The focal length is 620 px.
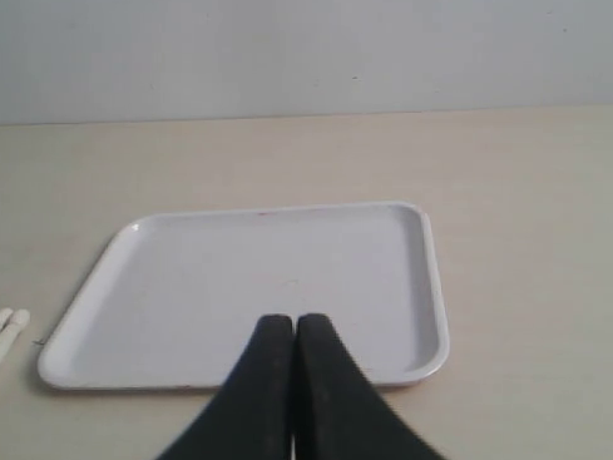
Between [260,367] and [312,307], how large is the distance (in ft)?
1.096

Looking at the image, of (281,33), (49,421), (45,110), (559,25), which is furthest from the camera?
(45,110)

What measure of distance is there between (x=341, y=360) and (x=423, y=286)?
339 millimetres

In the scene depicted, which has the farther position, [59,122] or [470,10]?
[59,122]

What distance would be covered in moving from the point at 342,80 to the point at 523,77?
0.189 metres

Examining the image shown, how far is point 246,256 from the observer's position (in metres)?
0.487

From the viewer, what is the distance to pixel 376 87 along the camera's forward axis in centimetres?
67.9

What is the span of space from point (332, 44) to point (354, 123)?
8.9 cm

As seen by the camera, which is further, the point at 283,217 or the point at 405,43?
the point at 405,43

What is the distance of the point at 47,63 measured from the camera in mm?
741

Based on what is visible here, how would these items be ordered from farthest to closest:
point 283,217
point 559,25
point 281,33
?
point 281,33 → point 559,25 → point 283,217

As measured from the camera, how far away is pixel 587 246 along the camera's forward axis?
1.488 ft

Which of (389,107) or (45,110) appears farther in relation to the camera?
(45,110)

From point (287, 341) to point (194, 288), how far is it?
0.366 meters

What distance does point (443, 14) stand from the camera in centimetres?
62.0

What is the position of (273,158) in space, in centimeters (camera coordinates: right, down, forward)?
(-3.4, -7.4, 63.2)

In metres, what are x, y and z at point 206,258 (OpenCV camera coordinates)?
(-0.080, 0.023, 0.490)

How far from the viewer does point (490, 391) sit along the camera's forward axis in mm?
356

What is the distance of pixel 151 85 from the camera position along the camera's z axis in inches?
28.81

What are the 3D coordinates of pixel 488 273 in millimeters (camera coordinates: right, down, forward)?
(127, 30, 441)

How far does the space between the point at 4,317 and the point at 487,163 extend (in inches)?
16.69

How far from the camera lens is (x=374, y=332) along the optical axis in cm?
40.1

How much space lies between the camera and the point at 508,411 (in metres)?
0.345
